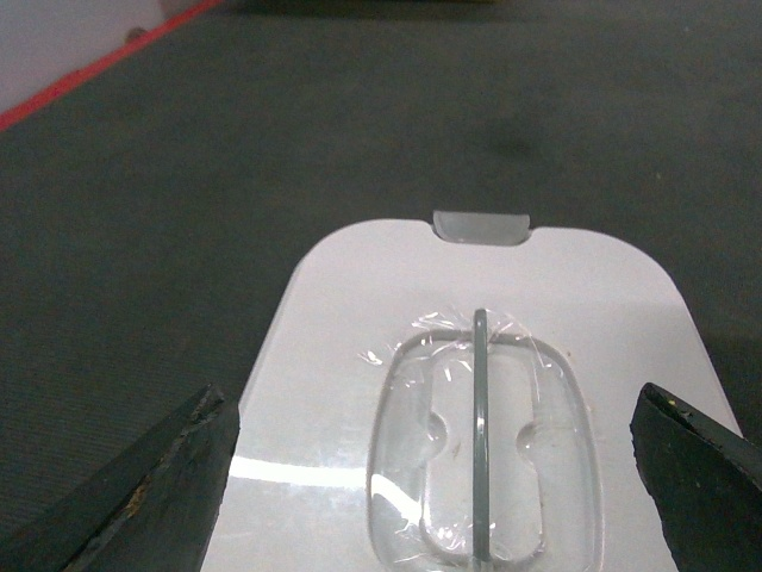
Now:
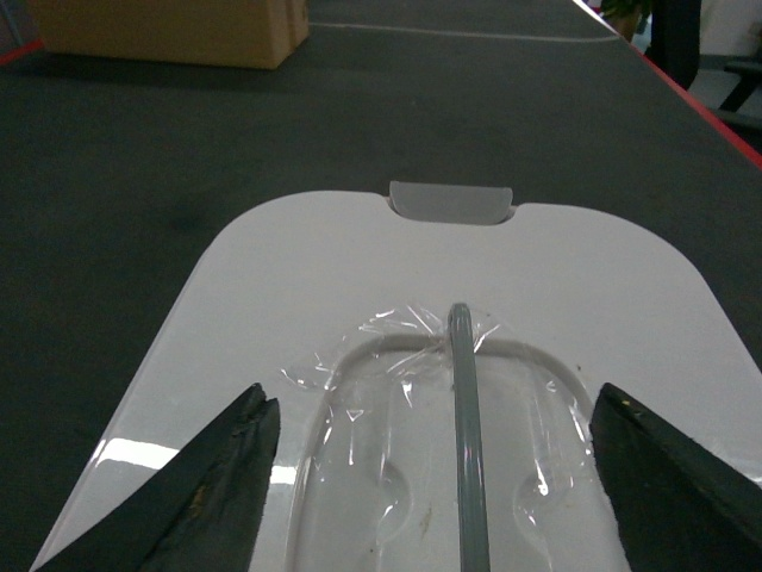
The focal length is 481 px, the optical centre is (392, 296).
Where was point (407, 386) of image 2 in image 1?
moved
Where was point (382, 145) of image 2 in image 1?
[684, 71]
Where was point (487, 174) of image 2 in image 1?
out of view
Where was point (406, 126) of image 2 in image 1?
[697, 52]
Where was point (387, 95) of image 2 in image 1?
[648, 22]
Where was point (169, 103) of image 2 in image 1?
[406, 34]
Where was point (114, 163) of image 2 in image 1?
[386, 91]
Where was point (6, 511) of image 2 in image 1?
hidden
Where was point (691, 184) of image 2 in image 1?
out of view
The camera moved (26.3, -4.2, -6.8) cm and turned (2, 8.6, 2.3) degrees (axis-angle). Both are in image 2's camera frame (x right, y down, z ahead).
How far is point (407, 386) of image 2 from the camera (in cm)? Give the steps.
In image 1: it moved, so can't triangulate
Depth by eye ~ 17.0 cm
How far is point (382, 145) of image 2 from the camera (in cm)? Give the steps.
In image 1: (684, 71)
Lens distortion: small
Without the rotation = (684, 71) rotated by (-2, -8.6, -2.3) degrees = (582, 97)
Shift in x = 582 - 382 = 200 px
Pixels from centre = 582 - 392 = 190 px
Depth = (focal length * move right - pixels from centre * move ahead) / shift = (481 * 26.3 - 190 * (-6.8)) / 200 = (12650.3 - (-1292)) / 200 = 13942.3 / 200 = 69.7 cm
